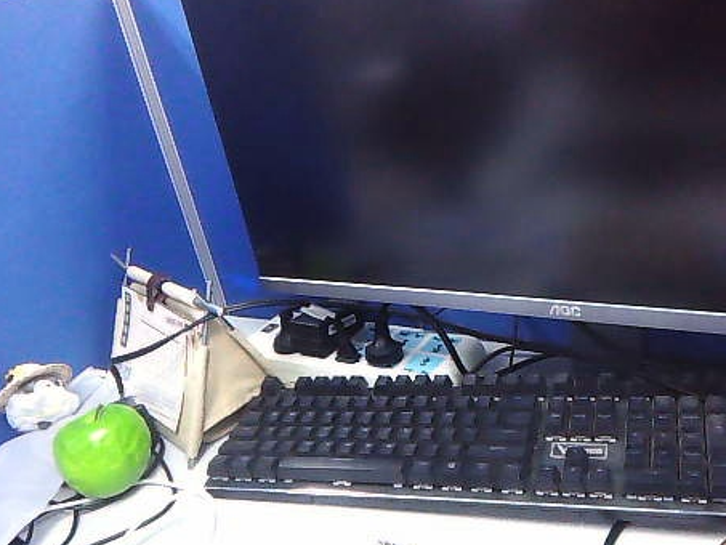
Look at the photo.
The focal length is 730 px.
Distance of pixel (130, 170) from the lens?
(A) 87.7 centimetres
(B) 176.0 centimetres
A
If you measured straight from pixel (310, 96) to pixel (130, 170) with a ruler, what would you get?
(A) 148.8 centimetres
(B) 94.3 centimetres
(C) 59.7 centimetres
(D) 37.9 centimetres
D
I need to know which of pixel (145, 90) and pixel (577, 292) is farther from the camera.
(A) pixel (145, 90)
(B) pixel (577, 292)
A
Depth estimate for pixel (473, 274), please.
(A) 30.6 centimetres
(B) 108.4 centimetres
(C) 204.1 centimetres
(D) 57.6 centimetres
D
What's the z-distance of pixel (491, 520) from the camera?
(A) 492.2 centimetres
(B) 55.5 centimetres
(C) 114.8 centimetres
(D) 237.7 centimetres
B
I need to know which is nearer the camera, pixel (310, 96) or pixel (146, 204).
(A) pixel (146, 204)
(B) pixel (310, 96)
B
